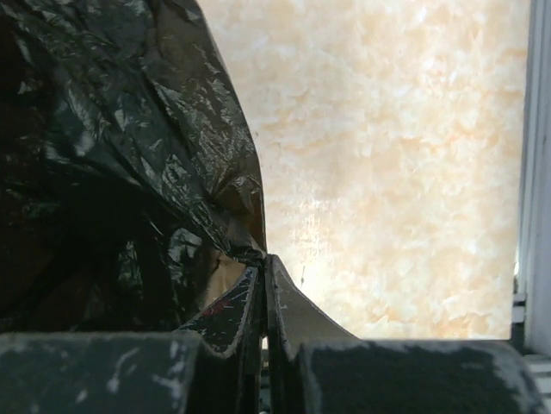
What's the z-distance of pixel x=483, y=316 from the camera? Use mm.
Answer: 483 mm
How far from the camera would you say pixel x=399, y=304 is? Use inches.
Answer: 18.5 in
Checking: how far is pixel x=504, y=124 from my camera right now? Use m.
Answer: 0.469 m
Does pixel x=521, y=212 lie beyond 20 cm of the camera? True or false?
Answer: true
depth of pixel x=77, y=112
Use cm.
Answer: 17.3 cm
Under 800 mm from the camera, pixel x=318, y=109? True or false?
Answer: true
